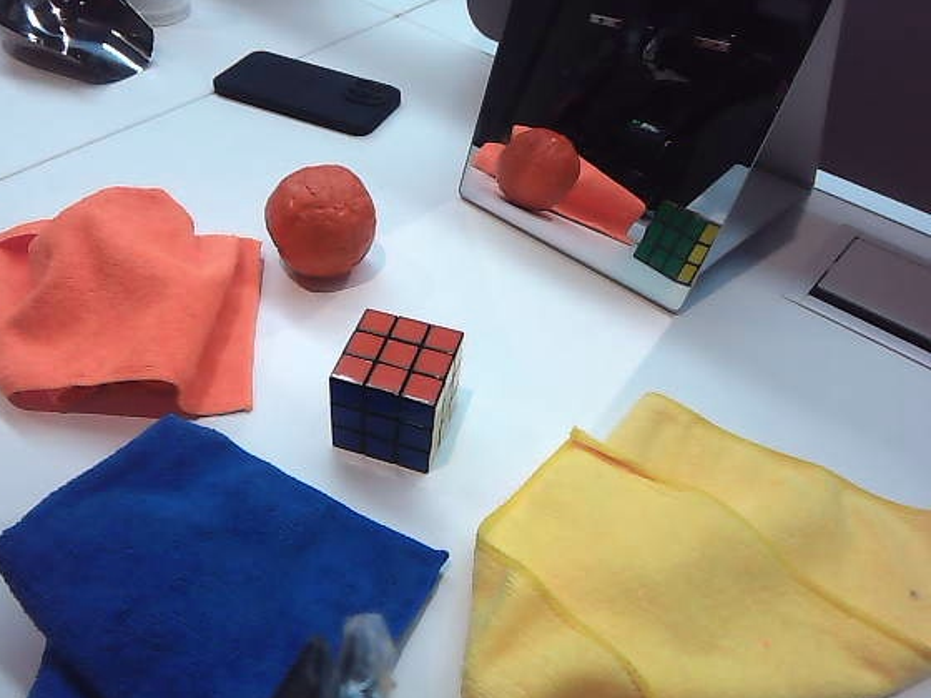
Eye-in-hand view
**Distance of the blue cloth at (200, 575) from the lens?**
About 0.337 meters.

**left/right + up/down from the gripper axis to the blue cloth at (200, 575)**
0.087 meters left, then 0.178 meters down.

